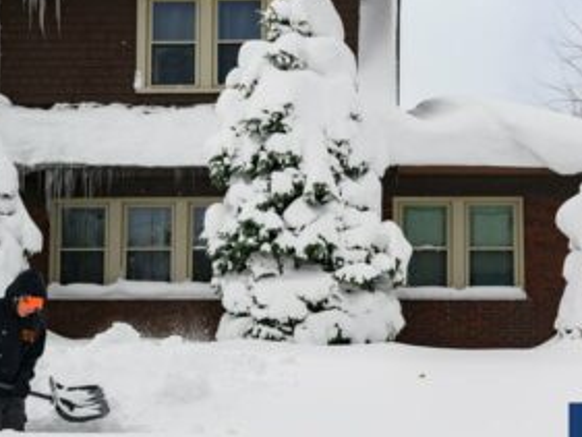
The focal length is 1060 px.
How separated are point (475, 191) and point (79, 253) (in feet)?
20.6

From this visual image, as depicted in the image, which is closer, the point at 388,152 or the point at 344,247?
the point at 344,247

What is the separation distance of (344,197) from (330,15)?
271cm

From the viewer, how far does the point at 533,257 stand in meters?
16.2

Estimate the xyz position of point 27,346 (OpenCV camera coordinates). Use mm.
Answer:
(-1991, 979, 8250)

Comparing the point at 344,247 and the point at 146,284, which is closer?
the point at 344,247

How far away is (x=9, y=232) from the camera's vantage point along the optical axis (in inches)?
531

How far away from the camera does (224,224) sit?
43.2ft

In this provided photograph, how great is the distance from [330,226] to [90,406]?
4731 millimetres

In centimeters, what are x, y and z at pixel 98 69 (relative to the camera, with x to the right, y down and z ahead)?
(-303, -236, 1717)

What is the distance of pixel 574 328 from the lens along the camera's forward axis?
1282 centimetres

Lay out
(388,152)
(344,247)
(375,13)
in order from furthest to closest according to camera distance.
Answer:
(375,13) > (388,152) > (344,247)

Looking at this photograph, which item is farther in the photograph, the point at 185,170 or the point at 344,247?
the point at 185,170

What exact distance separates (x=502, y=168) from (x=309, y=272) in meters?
4.22

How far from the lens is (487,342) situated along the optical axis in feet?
52.9

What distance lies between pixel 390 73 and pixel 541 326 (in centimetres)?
466

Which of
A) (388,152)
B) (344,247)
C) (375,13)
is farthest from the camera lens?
(375,13)

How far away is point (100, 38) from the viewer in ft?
56.5

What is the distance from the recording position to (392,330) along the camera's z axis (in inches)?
518

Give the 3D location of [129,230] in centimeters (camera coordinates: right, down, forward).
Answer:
(-252, 20, 1692)

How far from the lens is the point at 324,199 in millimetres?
12942

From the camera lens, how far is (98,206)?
55.6 ft

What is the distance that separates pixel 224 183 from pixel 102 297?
3.79 metres
